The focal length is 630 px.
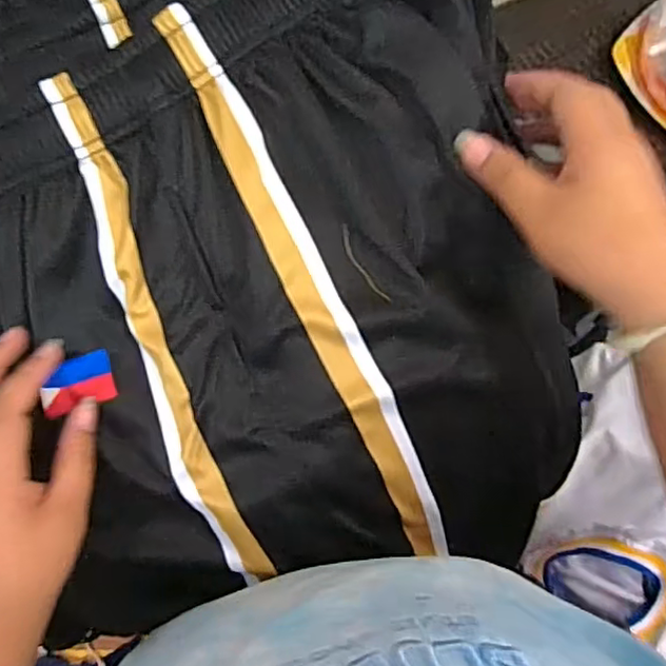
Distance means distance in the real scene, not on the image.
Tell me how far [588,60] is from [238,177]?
0.79 meters

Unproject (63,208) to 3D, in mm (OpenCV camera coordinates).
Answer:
(-156, -72, 340)

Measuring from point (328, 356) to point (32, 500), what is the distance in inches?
7.00

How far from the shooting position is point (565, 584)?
0.67m

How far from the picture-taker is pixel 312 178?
35.2cm

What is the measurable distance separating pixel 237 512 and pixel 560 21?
0.96 meters

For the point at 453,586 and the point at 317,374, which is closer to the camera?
the point at 453,586

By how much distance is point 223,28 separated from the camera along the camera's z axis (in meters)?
0.34

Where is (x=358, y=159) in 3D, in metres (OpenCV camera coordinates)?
(0.011, -0.096, 0.354)

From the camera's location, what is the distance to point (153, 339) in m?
0.36

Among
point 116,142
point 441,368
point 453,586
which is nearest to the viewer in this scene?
point 453,586

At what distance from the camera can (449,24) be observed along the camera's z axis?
1.157ft

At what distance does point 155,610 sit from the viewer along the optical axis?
0.39 m

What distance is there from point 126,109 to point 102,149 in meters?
0.03

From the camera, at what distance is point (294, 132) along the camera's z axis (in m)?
0.35

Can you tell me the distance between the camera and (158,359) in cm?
36.2

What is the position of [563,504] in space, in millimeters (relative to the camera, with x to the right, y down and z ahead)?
(214, 165, 675)

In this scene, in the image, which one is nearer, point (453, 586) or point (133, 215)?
point (453, 586)

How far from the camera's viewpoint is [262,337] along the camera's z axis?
0.35m

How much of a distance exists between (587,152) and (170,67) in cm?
21.9

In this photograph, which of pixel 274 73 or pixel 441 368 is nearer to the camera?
pixel 274 73

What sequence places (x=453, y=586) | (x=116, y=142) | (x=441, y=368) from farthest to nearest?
(x=441, y=368), (x=116, y=142), (x=453, y=586)

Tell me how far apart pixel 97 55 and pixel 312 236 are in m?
0.16
